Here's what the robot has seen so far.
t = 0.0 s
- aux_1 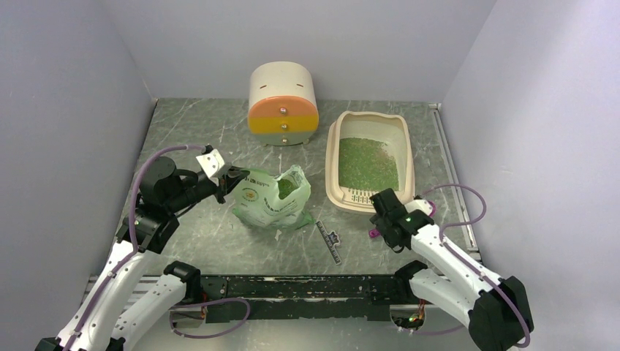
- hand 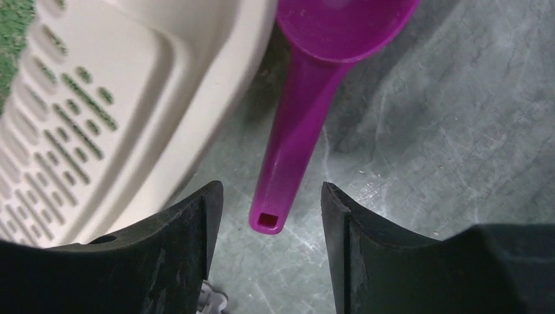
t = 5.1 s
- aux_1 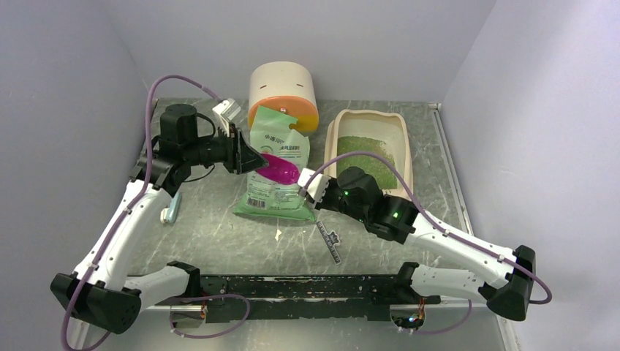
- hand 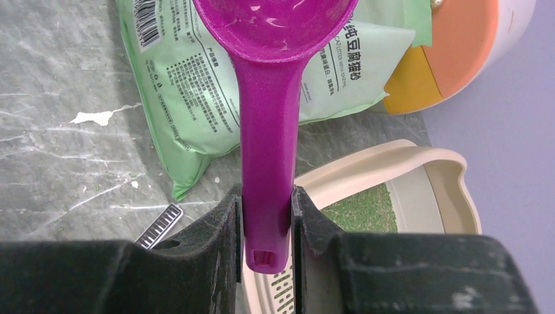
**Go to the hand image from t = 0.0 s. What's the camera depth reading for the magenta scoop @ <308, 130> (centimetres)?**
13.2 cm

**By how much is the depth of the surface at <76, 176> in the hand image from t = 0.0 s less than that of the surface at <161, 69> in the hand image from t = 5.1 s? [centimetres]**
16.5 cm

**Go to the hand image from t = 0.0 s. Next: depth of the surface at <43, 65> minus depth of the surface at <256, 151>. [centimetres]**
-8.9 cm

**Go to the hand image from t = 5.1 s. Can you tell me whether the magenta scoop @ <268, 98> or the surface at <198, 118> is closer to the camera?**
the magenta scoop @ <268, 98>

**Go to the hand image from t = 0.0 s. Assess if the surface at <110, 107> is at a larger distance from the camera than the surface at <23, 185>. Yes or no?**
no

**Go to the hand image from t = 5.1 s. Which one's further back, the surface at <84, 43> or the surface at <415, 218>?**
the surface at <415, 218>

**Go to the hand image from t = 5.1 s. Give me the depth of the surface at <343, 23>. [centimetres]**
8.9 cm

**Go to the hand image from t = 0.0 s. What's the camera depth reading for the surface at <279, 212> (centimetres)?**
16.1 cm

